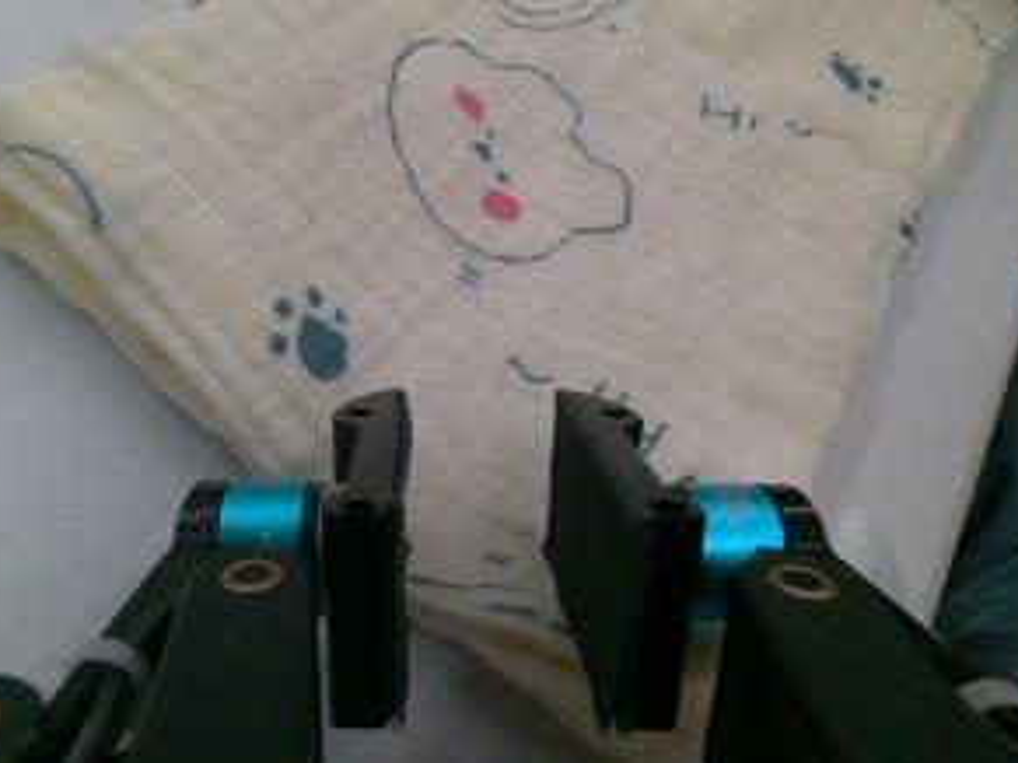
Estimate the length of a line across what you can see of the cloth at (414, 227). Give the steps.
Actual size ≈ 14.2 cm
Opposite edges: (69, 60), (831, 429)
Size in the image = √((831 − 69)² + (429 − 60)²) = 847 px
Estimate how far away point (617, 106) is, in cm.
16.8
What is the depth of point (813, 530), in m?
0.078
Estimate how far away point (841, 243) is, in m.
0.162
